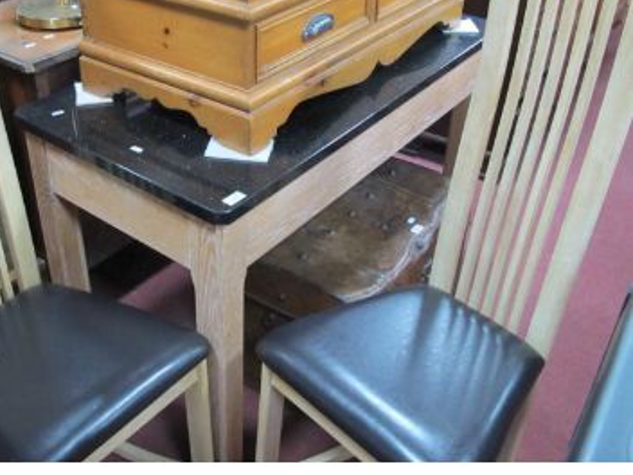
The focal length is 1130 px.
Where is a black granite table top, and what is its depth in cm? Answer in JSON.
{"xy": [222, 182], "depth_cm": 205.5}
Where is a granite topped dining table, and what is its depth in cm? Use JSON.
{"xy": [225, 193], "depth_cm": 202.4}
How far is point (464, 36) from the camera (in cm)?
261.2
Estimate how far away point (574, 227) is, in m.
1.980
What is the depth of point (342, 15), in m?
2.232
